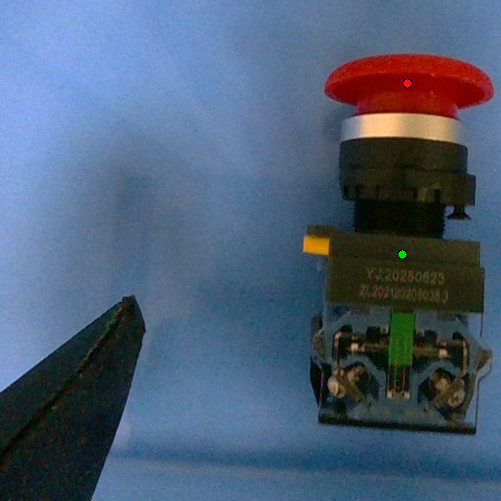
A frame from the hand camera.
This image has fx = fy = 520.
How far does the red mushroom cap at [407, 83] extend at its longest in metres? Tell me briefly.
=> I'd put the red mushroom cap at [407, 83] at 0.034 metres.
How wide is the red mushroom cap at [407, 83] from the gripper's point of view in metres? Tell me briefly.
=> About 0.012 metres.
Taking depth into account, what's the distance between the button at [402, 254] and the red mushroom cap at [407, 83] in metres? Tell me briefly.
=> It comes to 0.034 metres.
